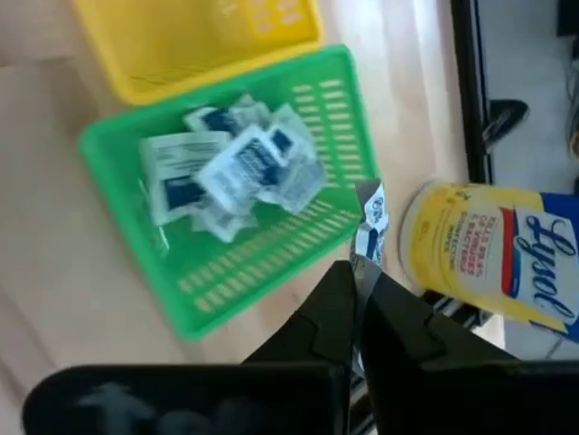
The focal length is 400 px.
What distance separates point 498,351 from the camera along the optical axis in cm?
5.8

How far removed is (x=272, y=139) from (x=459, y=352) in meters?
0.203

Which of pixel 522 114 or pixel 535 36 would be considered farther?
pixel 535 36

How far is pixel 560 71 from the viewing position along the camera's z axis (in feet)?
7.018

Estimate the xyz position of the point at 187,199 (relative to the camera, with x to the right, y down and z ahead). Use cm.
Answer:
(-5.8, -1.1, 23.7)

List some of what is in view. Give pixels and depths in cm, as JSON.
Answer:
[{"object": "wipes tub", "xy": [522, 266], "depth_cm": 26.9}]

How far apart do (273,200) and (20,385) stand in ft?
0.541

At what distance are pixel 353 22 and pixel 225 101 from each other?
0.412 ft

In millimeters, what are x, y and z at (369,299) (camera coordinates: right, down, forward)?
(17, 17, 84)

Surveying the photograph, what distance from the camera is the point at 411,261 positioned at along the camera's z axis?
1.159 ft

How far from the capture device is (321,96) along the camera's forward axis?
0.256 metres

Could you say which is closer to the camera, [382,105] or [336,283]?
[336,283]

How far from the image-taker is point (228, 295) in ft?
0.739

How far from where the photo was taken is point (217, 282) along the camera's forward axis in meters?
0.237

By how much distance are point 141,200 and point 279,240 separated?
0.086 meters

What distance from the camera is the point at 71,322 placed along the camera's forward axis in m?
0.225

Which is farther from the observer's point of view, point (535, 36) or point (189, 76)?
point (535, 36)

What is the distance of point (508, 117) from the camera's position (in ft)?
1.285
